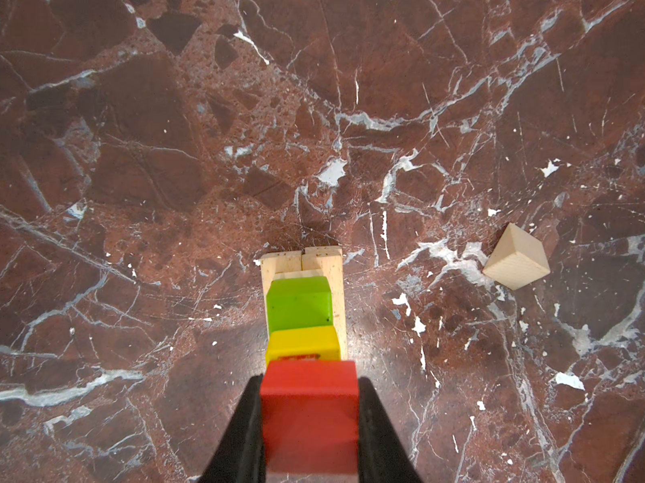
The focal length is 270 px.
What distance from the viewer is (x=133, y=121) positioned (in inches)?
6.91

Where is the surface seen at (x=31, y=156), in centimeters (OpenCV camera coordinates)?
(-19.0, -5.2, 17.4)

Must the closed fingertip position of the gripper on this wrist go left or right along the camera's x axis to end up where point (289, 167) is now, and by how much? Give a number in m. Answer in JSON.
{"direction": "left", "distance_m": 0.021}

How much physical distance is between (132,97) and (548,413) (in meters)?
0.380

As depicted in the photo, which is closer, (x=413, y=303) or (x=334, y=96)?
(x=334, y=96)

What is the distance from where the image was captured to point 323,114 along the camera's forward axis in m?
0.183

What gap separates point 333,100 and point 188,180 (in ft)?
0.363

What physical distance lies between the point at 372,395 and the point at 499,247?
0.547 ft

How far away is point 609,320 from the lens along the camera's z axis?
216 millimetres

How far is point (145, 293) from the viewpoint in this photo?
0.621ft

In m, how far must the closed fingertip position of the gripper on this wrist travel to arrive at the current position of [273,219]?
0.119

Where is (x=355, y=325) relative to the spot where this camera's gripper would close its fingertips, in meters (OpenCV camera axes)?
(0.026, 0.008, 0.108)

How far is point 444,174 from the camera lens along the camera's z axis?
19.4 cm

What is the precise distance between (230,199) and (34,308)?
0.154m

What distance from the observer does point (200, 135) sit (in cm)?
17.9

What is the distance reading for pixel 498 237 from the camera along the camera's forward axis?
0.202 metres

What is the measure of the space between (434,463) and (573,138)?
255mm

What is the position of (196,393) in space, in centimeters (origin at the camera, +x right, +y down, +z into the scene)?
(-9.4, 10.5, 20.0)

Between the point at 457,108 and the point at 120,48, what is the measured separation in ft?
0.737

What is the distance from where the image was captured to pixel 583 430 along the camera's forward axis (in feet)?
0.742

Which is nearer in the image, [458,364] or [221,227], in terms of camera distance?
[221,227]

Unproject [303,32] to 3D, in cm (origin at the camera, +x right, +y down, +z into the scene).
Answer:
(-1.3, -12.7, 17.6)

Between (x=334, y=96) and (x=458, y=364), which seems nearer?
(x=334, y=96)

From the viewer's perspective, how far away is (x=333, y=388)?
0.264 feet

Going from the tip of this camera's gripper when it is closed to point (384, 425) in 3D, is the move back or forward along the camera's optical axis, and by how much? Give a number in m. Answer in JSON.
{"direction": "back", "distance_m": 0.023}
